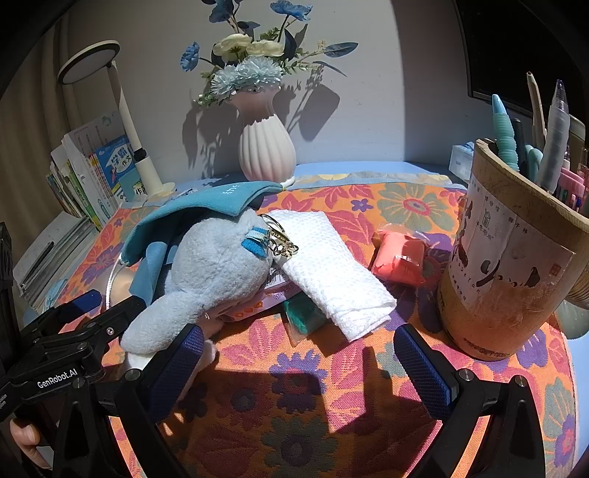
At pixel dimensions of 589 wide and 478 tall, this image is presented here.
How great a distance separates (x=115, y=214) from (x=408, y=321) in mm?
598

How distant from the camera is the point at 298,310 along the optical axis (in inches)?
6.02

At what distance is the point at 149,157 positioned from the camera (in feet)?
1.48

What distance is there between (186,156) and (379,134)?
45.9 centimetres

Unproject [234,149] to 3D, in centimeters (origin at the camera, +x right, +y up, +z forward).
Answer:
(-14.1, 25.2, 45.6)

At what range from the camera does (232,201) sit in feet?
0.36

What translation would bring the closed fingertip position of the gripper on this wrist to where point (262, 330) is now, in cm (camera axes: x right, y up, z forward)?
(-2.8, -1.7, 3.8)

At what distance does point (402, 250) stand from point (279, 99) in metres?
0.38

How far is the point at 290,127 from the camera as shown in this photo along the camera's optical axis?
0.40 metres

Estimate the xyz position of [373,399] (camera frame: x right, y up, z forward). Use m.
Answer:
(0.047, -0.085, 0.114)

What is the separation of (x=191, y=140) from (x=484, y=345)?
2.045 feet

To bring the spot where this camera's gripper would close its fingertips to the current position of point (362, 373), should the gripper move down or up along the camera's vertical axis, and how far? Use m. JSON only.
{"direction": "down", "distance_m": 0.036}

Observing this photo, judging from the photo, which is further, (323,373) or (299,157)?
(299,157)

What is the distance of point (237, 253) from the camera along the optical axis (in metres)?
0.11

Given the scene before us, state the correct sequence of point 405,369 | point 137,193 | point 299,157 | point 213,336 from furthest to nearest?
point 137,193, point 299,157, point 213,336, point 405,369

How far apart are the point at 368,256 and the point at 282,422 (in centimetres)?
15.9

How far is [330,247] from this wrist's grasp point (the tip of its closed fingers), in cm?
5.0

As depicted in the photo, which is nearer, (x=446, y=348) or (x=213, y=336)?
(x=446, y=348)

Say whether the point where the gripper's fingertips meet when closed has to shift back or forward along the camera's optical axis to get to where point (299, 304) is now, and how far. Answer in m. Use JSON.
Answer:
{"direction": "forward", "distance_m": 0.025}

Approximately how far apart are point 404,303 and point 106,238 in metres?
0.54

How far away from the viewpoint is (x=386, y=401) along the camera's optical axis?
0.11m

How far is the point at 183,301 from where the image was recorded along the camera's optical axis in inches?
4.15

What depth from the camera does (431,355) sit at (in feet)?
0.25

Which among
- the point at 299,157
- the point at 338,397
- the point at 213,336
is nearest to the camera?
the point at 338,397

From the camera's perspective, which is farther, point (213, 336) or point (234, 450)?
point (213, 336)

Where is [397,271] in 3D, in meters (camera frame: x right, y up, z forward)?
(0.076, -0.008, 0.161)

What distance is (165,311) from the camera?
0.344ft
